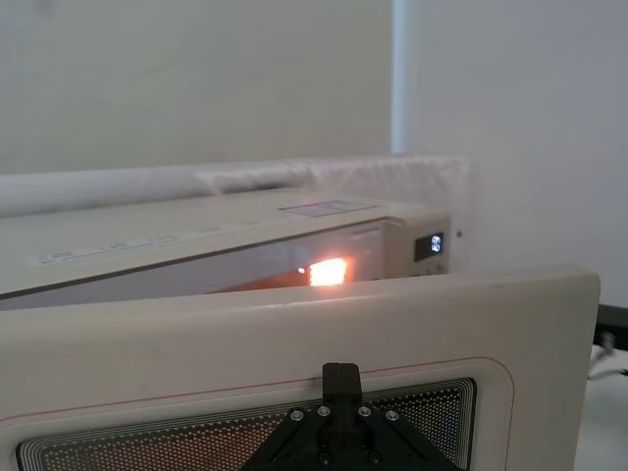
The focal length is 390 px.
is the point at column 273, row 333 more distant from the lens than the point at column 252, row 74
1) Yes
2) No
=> 2)
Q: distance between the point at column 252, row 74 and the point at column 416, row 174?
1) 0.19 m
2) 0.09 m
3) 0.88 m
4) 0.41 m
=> 4)
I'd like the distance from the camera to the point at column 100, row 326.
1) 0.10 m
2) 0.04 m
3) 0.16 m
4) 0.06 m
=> 3)
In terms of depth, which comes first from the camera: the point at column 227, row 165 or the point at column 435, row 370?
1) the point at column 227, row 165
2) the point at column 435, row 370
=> 2)
